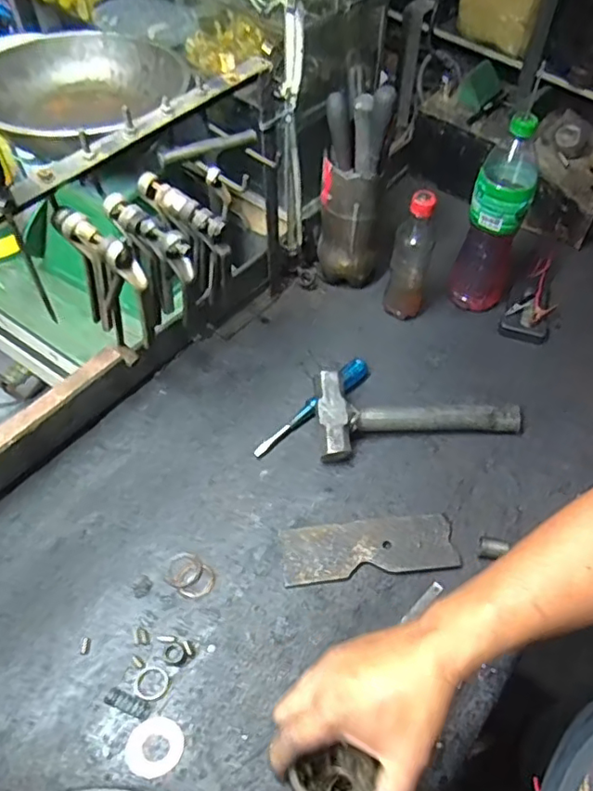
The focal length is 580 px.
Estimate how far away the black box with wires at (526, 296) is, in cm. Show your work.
Endpoints: (546, 256), (522, 341)
Real span ≈ 13.7 cm
Apparent span = √((546 - 522)² + (341 - 256)²) = 88 px
Depth = focal length × real span / apparent span = 580 × 13.7 / 88 = 90.3 cm
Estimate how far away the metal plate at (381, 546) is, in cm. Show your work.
Endpoints: (281, 558), (451, 539)
Real span ≈ 20.1 cm
Apparent span = √((451 - 281)² + (558 - 539)²) = 171 px
Depth = focal length × real span / apparent span = 580 × 20.1 / 171 = 68.2 cm
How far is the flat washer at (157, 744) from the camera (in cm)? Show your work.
Endpoints: (154, 716), (154, 780)
Real span ≈ 6.2 cm
Apparent span = 780 - 716 = 64 px
Depth = focal length × real span / apparent span = 580 × 6.2 / 64 = 56.2 cm
